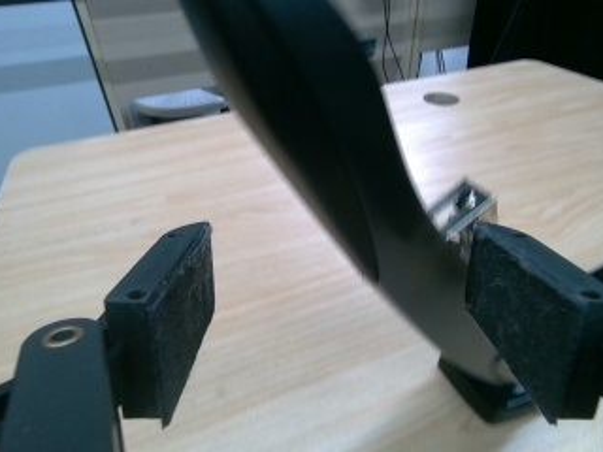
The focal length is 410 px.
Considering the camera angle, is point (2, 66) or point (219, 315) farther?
point (2, 66)

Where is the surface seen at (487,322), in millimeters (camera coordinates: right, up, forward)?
(43, -23, 95)

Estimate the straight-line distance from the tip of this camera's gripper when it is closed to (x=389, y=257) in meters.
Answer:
0.017

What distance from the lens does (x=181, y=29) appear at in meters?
1.291

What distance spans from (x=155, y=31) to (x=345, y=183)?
54.54 inches

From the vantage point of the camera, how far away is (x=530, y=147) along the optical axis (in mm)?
446

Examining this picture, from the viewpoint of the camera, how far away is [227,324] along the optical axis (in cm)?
26.9

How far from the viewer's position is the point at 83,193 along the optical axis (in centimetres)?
40.4

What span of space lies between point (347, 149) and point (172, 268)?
4.7 cm

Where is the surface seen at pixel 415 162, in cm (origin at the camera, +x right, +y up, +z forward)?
(11.9, 6.6, 42.9)

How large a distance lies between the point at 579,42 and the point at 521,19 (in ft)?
0.733

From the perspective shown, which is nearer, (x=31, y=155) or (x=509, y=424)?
(x=509, y=424)

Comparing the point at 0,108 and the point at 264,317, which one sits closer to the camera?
the point at 264,317

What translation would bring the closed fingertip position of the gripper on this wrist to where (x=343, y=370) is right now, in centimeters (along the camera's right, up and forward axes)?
(1.5, -7.9, 12.8)

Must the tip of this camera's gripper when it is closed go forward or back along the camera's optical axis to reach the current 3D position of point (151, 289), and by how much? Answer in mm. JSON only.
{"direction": "back", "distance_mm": 42}

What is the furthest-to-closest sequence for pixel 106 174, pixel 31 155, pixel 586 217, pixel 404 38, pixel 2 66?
pixel 404 38, pixel 2 66, pixel 31 155, pixel 106 174, pixel 586 217

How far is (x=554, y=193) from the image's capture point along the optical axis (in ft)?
1.240

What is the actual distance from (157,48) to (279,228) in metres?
1.190

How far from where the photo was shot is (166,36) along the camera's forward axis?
1.285 meters

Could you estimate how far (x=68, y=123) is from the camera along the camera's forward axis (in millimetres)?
1280

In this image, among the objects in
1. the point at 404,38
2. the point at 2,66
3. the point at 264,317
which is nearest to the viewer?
the point at 264,317

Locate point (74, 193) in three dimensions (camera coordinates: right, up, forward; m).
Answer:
(-0.228, 0.033, 0.404)

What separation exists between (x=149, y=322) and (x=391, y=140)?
6.8 centimetres

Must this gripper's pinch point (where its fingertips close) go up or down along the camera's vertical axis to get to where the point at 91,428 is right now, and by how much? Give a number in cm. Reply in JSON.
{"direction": "down", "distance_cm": 1.7}

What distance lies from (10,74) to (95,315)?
122.0 cm

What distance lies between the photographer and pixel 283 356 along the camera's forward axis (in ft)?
0.818

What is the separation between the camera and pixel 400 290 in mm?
121
